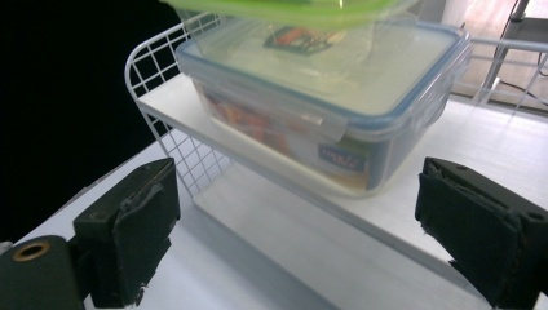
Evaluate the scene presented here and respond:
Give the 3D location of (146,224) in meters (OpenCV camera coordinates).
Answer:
(-0.035, 0.019, 0.076)

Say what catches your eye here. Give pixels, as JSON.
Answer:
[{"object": "green-lidded box", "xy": [291, 9]}]

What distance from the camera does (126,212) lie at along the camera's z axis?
0.223ft

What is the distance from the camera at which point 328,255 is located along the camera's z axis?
349mm

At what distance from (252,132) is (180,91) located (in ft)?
0.469

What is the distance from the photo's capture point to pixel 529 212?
62mm

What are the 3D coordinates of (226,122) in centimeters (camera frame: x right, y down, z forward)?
(-4.1, -2.9, 24.8)

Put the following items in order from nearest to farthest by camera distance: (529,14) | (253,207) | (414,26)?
(414,26)
(253,207)
(529,14)

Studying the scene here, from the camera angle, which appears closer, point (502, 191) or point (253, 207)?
point (502, 191)

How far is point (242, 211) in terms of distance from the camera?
416 mm

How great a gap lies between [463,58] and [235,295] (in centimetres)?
33.6

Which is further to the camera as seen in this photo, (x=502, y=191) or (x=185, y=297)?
(x=185, y=297)

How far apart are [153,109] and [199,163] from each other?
0.742 ft

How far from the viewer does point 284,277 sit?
35.4 centimetres

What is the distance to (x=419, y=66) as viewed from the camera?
165 mm

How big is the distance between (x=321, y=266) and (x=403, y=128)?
24.9 cm

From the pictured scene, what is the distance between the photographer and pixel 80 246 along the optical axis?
6.3 cm

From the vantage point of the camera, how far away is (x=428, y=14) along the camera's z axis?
4.516ft
